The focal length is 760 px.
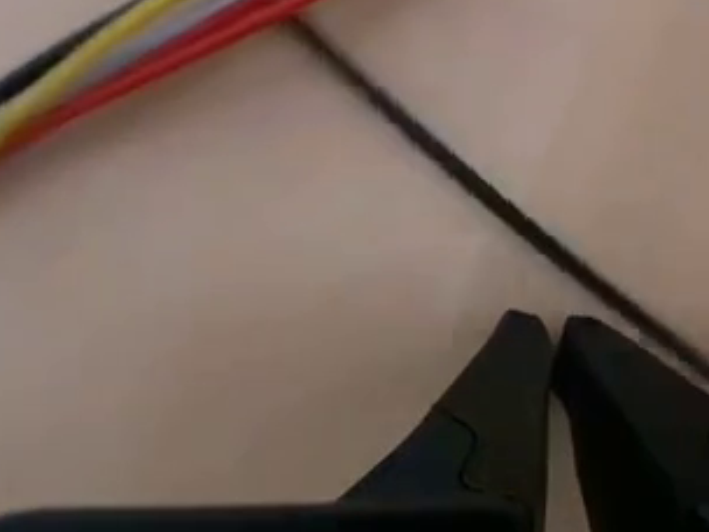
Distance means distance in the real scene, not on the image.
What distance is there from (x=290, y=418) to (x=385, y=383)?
0.012 m

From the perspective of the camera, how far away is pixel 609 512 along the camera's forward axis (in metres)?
0.081

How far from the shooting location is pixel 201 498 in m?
0.096

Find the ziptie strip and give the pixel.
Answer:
[677, 353]

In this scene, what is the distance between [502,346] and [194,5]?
6.0 cm

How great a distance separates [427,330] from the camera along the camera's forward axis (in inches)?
3.88

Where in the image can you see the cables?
[162, 1]

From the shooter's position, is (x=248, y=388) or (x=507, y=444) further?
(x=248, y=388)

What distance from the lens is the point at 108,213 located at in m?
0.101

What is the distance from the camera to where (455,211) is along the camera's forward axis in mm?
100

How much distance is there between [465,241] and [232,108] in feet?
0.115

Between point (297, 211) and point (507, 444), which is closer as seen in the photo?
point (507, 444)

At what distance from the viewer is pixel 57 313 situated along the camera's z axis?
9.9 centimetres

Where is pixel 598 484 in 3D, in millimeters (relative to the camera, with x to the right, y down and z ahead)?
(28, 25, 85)

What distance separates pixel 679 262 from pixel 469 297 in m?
0.029

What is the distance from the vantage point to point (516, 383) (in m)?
0.078

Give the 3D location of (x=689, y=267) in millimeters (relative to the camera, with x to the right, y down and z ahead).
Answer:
(46, 0, 97)

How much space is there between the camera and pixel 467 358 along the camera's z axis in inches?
3.86
